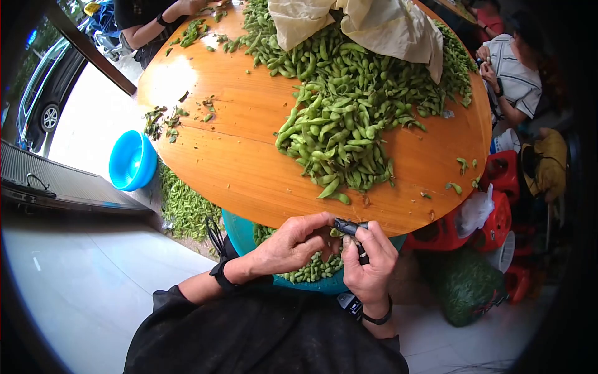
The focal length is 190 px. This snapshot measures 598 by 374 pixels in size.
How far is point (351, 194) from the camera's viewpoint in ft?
1.024

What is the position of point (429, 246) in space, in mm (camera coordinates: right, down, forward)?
(785, 391, 797)

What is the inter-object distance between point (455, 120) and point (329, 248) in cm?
45.8

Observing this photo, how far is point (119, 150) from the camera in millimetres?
903

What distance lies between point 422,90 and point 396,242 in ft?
1.120

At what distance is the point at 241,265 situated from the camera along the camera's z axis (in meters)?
0.236

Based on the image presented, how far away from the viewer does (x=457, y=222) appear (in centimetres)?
56.6

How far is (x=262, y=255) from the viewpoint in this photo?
0.747ft

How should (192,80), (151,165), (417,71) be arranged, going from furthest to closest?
(151,165) → (192,80) → (417,71)

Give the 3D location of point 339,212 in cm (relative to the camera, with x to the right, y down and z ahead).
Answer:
(8.4, 6.1, 30.8)

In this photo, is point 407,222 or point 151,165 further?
point 151,165

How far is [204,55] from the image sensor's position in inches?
15.14

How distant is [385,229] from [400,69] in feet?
1.102

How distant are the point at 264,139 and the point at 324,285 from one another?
1.080ft

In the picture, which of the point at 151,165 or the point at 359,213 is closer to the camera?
the point at 359,213

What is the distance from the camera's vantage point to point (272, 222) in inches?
12.03

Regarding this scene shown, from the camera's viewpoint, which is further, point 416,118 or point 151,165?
point 151,165

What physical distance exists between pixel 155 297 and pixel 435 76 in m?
0.697

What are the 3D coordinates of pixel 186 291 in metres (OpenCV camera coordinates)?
(-0.175, 0.196, 0.247)

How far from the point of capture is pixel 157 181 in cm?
106.2

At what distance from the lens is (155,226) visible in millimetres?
1015

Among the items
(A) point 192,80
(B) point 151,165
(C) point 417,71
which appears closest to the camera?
(C) point 417,71

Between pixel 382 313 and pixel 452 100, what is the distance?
54.2 centimetres
